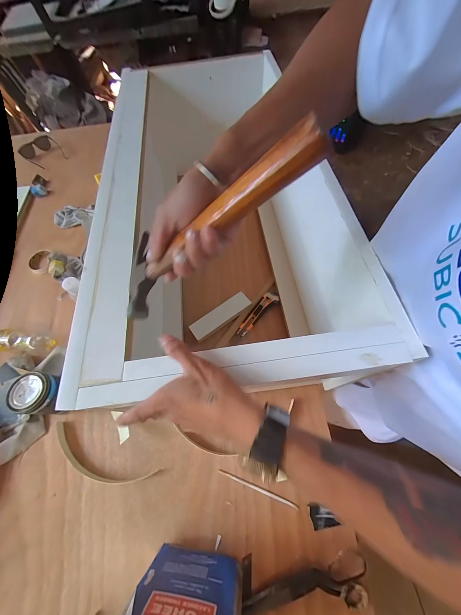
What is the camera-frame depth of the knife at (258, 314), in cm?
60.2
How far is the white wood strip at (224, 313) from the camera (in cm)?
60.0
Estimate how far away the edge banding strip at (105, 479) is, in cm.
47.8
